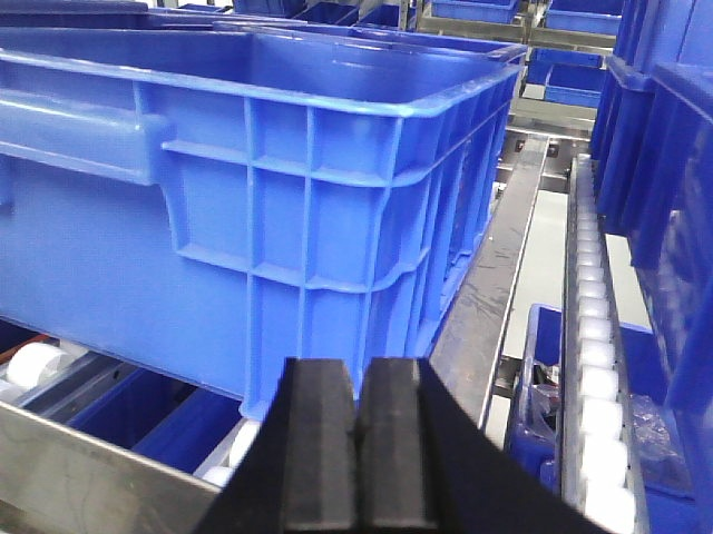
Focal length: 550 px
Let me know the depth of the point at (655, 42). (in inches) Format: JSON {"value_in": 22}
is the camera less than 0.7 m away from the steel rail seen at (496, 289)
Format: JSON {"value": true}
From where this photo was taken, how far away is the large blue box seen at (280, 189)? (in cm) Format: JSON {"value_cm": 23}
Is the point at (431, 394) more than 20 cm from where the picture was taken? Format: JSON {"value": false}
